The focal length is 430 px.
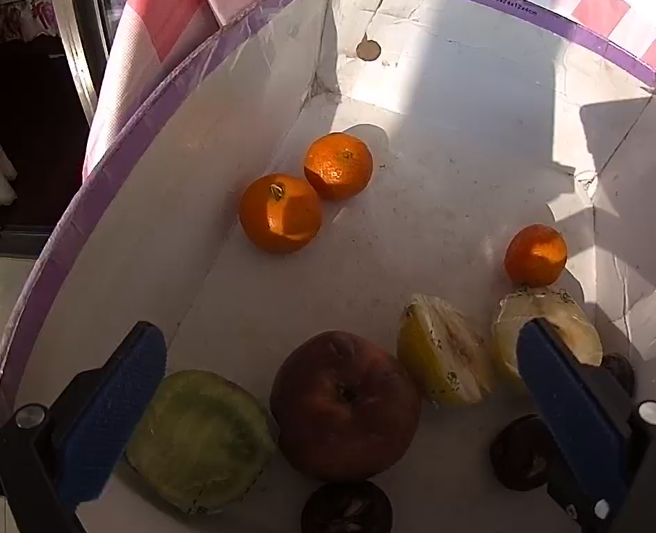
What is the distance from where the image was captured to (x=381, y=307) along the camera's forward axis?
0.778 ft

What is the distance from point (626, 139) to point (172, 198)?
0.969 feet

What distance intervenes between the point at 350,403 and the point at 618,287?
19.4 centimetres

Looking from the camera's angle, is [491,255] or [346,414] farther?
[491,255]

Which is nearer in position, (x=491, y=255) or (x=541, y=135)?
(x=491, y=255)

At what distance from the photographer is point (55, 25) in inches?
41.63

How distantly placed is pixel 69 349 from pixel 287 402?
0.083 meters

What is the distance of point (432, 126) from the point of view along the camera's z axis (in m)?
0.307

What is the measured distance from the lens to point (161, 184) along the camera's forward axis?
0.523ft

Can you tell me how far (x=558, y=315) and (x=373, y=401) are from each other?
0.117m

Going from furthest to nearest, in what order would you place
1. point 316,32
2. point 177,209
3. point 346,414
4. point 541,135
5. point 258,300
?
1. point 541,135
2. point 316,32
3. point 258,300
4. point 177,209
5. point 346,414

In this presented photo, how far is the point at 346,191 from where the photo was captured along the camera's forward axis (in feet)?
0.830

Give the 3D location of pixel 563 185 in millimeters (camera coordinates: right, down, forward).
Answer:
(182, -58, 293)

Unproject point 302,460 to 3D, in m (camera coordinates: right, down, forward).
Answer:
(-0.010, 0.078, 0.159)

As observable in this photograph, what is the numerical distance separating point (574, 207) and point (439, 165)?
0.367 ft

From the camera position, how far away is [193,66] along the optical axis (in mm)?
151

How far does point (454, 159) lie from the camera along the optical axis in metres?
0.294

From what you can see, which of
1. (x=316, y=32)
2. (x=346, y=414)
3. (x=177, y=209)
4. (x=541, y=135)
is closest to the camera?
(x=346, y=414)

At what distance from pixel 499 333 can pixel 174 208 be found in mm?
166

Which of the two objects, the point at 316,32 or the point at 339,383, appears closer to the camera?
the point at 339,383

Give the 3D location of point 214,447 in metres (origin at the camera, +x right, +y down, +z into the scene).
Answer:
(-0.044, 0.072, 0.154)

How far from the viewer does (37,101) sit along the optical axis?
115.7cm

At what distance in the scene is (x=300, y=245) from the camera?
0.232 m
